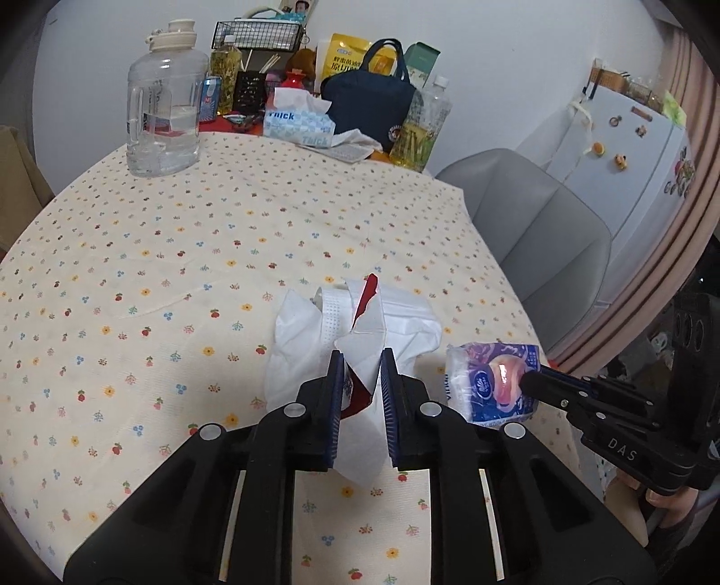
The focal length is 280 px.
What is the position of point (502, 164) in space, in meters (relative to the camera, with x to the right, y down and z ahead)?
(0.355, -0.309, 0.573)

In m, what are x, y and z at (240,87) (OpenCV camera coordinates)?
(-0.330, -0.555, 0.565)

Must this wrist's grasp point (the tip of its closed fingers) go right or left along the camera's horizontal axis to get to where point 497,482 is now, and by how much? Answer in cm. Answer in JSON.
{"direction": "right", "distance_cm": 3.7}

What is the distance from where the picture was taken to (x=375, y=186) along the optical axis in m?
0.431

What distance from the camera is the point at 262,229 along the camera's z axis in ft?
0.882

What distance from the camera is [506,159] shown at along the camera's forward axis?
57.1 cm

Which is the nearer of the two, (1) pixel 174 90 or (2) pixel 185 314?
(2) pixel 185 314

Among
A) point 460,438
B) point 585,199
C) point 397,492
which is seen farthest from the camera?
point 585,199

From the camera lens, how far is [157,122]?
9.37 inches

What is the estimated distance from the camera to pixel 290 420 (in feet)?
0.228

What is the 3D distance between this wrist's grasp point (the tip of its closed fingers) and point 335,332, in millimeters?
43

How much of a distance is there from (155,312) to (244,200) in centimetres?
17.9

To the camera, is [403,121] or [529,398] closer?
[529,398]

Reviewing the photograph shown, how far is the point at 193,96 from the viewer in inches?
10.05

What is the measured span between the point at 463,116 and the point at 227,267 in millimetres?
1028

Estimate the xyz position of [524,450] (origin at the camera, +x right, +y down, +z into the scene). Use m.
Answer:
(0.042, 0.042, 0.053)

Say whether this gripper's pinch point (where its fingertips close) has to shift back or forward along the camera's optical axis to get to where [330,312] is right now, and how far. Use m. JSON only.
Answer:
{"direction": "forward", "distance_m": 0.048}

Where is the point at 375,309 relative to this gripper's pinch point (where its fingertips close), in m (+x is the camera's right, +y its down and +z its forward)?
(0.008, -0.024, 0.005)

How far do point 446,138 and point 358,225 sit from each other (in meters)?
0.844

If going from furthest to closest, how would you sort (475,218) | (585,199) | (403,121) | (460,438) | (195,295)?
1. (585,199)
2. (475,218)
3. (403,121)
4. (195,295)
5. (460,438)

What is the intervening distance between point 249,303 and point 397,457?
171 millimetres

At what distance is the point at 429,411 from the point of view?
74 millimetres

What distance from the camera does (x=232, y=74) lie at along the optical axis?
1.635ft

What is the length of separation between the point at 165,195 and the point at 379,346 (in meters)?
0.312

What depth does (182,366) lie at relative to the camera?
149mm

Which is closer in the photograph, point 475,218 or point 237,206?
point 237,206
